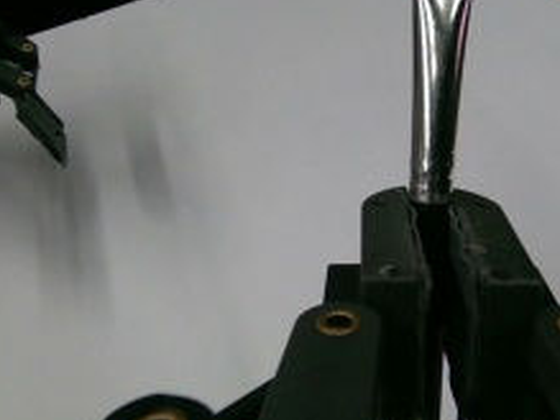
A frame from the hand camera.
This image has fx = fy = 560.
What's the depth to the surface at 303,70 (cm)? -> 44.4cm.
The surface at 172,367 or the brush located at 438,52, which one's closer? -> The brush located at 438,52.
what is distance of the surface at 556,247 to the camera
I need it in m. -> 0.287m.
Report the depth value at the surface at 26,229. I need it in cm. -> 41.0cm.
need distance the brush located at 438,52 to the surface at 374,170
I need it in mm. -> 271mm.
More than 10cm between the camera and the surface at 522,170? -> Yes.
